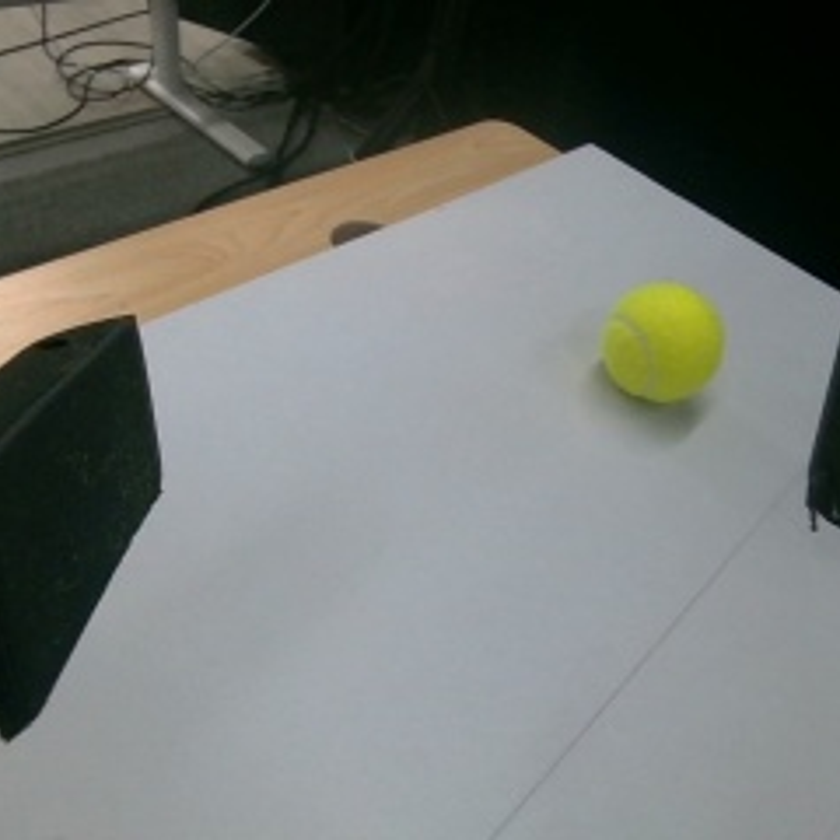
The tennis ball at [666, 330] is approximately 6 cm in width.
